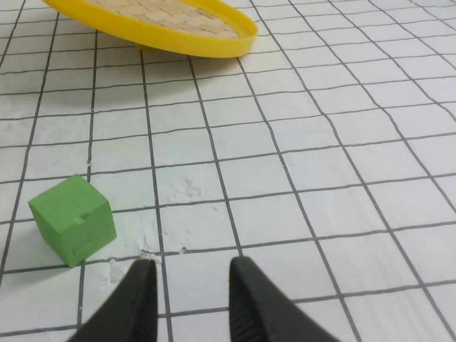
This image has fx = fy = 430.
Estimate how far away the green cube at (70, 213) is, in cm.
25.9
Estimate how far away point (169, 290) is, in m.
0.242
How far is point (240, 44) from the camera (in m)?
0.392
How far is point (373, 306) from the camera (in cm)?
23.0
